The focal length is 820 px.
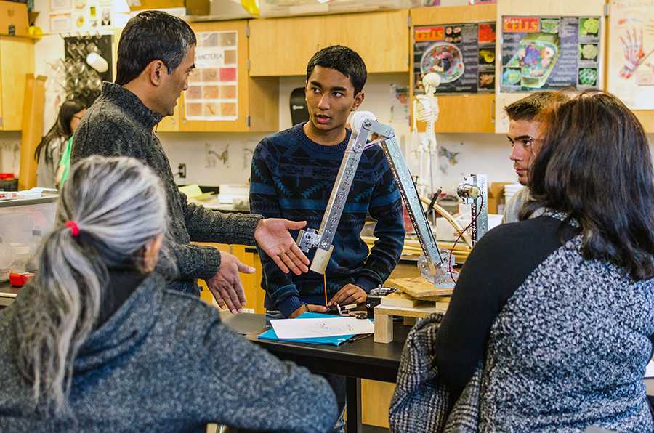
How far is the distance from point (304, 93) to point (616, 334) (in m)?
3.82

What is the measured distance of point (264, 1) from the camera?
5000 mm

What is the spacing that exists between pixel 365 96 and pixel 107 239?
13.4ft

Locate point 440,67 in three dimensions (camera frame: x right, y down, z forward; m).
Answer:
(0.65, -0.84, 4.65)

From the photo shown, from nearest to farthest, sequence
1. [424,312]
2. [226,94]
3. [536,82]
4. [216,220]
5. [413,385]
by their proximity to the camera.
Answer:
1. [413,385]
2. [424,312]
3. [216,220]
4. [536,82]
5. [226,94]

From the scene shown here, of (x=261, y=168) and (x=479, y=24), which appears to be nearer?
(x=261, y=168)

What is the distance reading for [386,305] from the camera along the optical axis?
208 cm

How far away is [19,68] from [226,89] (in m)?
1.88

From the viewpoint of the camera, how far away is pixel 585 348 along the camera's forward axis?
154 cm

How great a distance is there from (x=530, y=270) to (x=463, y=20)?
10.7 ft

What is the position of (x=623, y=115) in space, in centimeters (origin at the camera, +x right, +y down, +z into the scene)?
(58, -20, 161)

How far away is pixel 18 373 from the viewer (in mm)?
1251

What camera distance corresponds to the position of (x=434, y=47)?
4.65 metres

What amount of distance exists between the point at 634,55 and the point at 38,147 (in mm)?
3857

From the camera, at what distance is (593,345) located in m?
1.55

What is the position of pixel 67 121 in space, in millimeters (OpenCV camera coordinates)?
(-1663, -609, 5262)

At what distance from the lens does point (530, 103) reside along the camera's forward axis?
2715 millimetres

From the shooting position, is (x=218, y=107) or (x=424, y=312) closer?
(x=424, y=312)

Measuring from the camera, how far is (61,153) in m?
5.28

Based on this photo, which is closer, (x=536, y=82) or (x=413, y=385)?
(x=413, y=385)

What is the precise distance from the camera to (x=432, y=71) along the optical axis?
468 centimetres

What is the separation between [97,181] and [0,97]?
204 inches

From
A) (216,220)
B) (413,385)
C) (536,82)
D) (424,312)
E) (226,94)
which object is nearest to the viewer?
(413,385)
